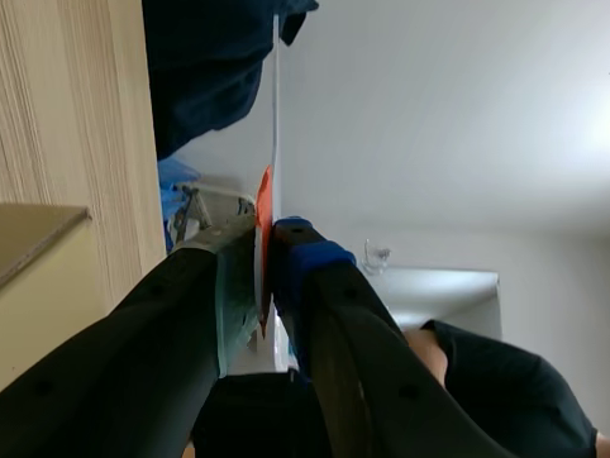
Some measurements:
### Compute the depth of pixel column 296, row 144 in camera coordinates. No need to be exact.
180 centimeters

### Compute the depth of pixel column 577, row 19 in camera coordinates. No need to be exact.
115 centimeters

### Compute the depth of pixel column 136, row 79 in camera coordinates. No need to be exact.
45 centimeters

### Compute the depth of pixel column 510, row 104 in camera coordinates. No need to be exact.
147 centimeters

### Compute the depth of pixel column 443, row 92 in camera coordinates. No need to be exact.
145 centimeters

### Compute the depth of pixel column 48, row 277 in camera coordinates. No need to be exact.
15 centimeters

